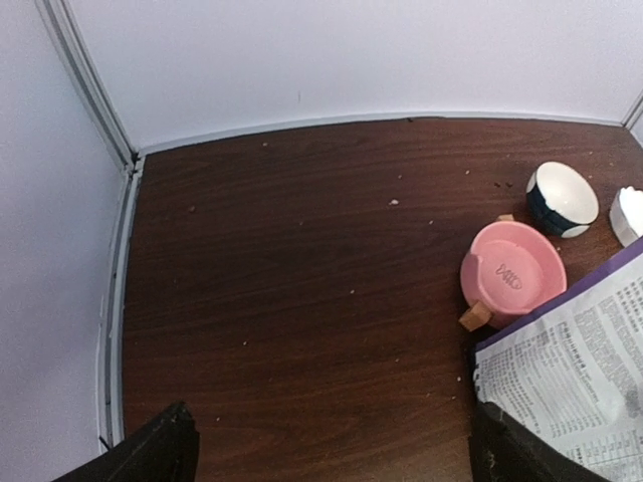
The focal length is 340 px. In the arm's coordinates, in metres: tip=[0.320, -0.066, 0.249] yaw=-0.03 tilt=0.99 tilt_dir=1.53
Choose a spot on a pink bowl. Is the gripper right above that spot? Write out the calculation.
Pink bowl: pixel (512, 271)
Spot straight below the gripper: (330, 436)
Gap right in the image ≈ 0.217 m
Gap up in the image ≈ 0.170 m
Image right, in the arm's axes = (cos(yaw), sin(yaw)) = (cos(-0.03), sin(-0.03)) = (1.000, -0.030)
Image up, in the arm's axes = (-sin(yaw), cos(yaw)) = (0.030, 1.000)
Move = gap right · image right + gap up · image up = 0.217 · (1.000, -0.030) + 0.170 · (0.030, 1.000) = (0.222, 0.163) m
Target = tip + move = (0.320, -0.066) + (0.222, 0.163) = (0.542, 0.097) m
Distance to move = √(0.222² + 0.163²) = 0.275 m
Lined up (within 0.02 m)? 0.275 ≥ 0.02, so no
